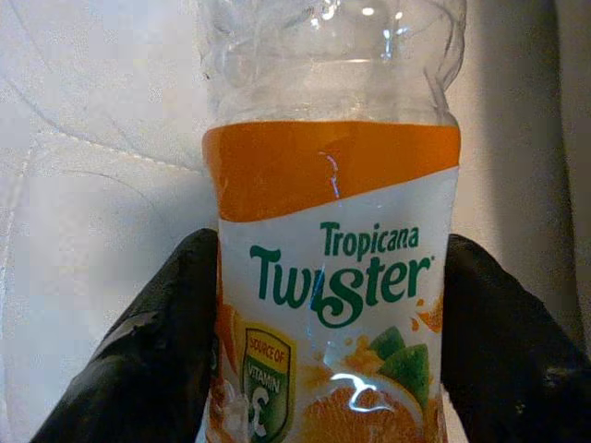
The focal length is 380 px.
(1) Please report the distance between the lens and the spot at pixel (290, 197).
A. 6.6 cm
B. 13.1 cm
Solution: A
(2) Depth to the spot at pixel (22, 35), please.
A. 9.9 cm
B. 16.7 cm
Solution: A
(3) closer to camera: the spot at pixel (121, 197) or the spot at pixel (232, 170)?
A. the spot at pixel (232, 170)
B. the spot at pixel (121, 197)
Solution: A
